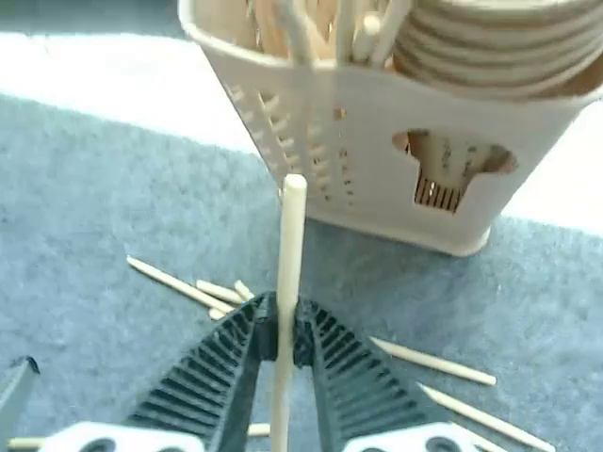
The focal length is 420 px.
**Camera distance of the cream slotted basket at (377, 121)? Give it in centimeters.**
16.2 centimeters

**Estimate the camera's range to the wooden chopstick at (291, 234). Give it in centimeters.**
12.0 centimeters

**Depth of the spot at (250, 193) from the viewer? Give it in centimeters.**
31.0 centimeters

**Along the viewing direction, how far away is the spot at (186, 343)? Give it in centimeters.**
28.1 centimeters

